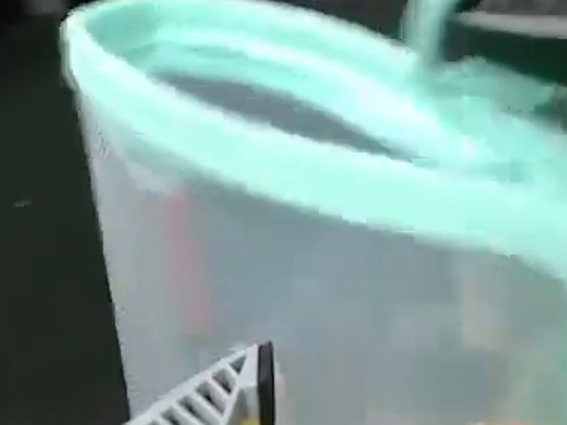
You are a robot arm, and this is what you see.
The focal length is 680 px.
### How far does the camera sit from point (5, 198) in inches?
14.6 inches

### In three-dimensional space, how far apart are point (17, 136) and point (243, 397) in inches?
13.0 inches

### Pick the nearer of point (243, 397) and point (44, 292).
point (243, 397)

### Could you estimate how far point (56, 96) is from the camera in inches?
16.9 inches

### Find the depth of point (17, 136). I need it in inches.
15.9 inches

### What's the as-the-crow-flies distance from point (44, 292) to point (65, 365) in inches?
1.7 inches

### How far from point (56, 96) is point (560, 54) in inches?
15.1 inches

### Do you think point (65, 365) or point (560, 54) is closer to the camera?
point (560, 54)

